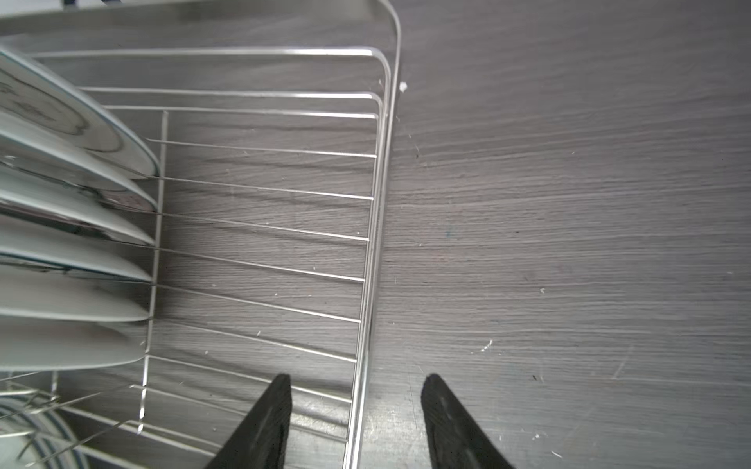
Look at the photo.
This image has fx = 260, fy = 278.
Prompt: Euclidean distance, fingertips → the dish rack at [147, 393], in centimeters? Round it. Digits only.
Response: 30

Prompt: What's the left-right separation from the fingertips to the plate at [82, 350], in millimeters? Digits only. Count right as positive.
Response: -191

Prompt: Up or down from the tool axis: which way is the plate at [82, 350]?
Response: down

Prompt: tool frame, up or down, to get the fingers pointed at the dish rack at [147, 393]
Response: down

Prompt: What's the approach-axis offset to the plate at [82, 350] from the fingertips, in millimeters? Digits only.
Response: 70

